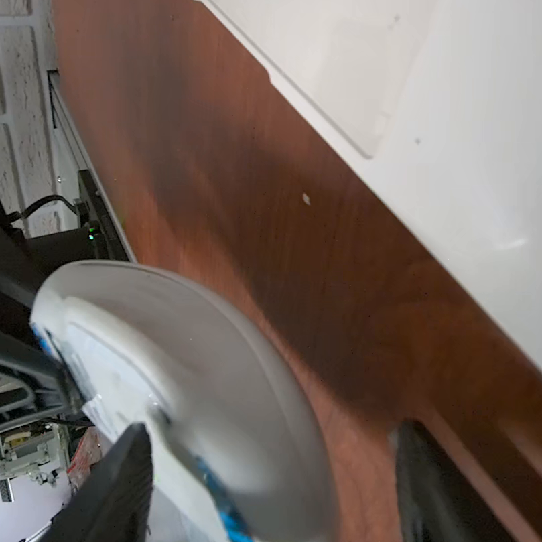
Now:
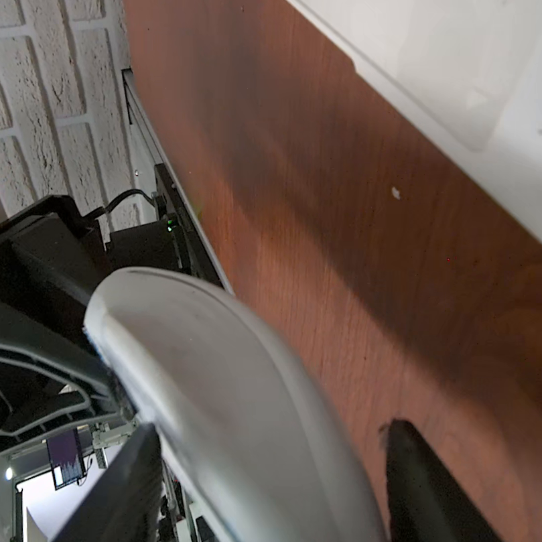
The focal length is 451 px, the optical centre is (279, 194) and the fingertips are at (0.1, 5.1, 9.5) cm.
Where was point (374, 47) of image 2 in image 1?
[288, 61]
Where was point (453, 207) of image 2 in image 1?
[355, 210]
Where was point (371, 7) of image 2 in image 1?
[284, 25]
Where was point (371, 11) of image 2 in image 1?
[284, 28]
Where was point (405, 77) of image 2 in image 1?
[313, 91]
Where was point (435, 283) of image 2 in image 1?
[339, 283]
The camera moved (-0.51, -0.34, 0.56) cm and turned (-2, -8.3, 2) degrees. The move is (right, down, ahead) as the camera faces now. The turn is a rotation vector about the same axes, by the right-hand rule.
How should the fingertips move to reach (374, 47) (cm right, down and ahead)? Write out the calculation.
Same point in image 1: (288, 61)
Lens distortion: small
Corrected for the turn = (288, 61) rotated by (2, 8.3, -2) degrees = (349, 40)
Disparity in x = 349 - 374 = -25 px
Pixels from centre = 349 - 279 = 70 px
Depth = (focal length * move right - pixels from centre * move ahead) / disparity = (451 * (-0.51) - 70 * 0.56) / (-25) = (-230.01 - 39.2) / (-25) = -269.21 / (-25) = 10.8 cm
Right of the camera: about 2.3 cm
Down from the camera: about -3.3 cm
Offset = (right, down, depth) - fingertips = (2.3, -3.3, 10.8) - (0.1, 5.1, 9.5) = (2.2, -8.4, 1.3) cm
Between the fingers? no
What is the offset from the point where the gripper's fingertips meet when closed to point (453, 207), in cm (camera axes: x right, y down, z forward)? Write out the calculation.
Same point in image 1: (355, 210)
Lens distortion: small
Corrected for the turn = (355, 210) rotated by (2, 8.3, -2) degrees = (425, 191)
Disparity in x = 425 - 453 = -28 px
Pixels from centre = 425 - 279 = 146 px
Depth = (focal length * move right - pixels from centre * move ahead) / disparity = (451 * (-0.51) - 146 * 0.56) / (-28) = (-230.01 - 81.76) / (-28) = -311.77 / (-28) = 11.1 cm
Right of the camera = (x - centre x) * depth / focal length = (453 - 279) * 11.1 / 451 = 4.3 cm
Down from the camera = (y - centre y) * depth / focal length = (207 - 194) * 11.1 / 451 = 0.3 cm
Offset = (right, down, depth) - fingertips = (4.3, 0.3, 11.1) - (0.1, 5.1, 9.5) = (4.2, -4.8, 1.6) cm
Between the fingers? no
